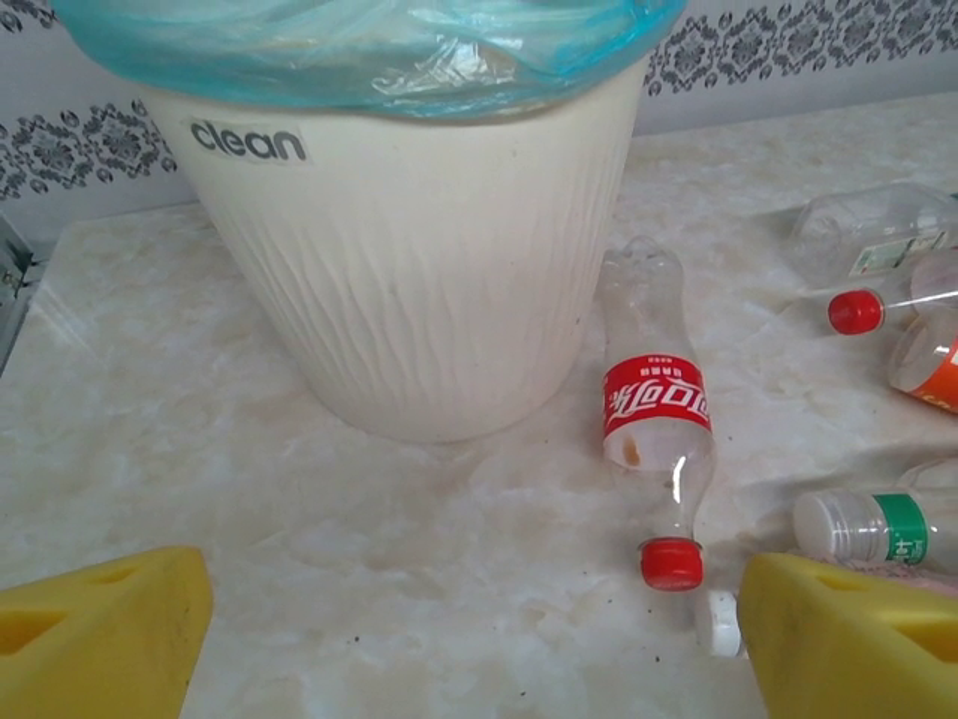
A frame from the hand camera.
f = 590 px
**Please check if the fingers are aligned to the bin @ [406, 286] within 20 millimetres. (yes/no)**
No.

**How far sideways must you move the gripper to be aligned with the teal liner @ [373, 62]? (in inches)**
Maybe 1.2 inches to the left.

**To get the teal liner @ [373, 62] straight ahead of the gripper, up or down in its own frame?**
Move up.

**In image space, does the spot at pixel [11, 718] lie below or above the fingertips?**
The spot at pixel [11, 718] appears below the fingertips in the photo.

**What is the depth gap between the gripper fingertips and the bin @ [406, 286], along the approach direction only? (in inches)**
About 7.2 inches, forward only.

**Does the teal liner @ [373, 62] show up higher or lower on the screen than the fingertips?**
The teal liner @ [373, 62] is higher in the picture.

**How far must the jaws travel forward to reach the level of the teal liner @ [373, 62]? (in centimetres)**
12.5 centimetres.

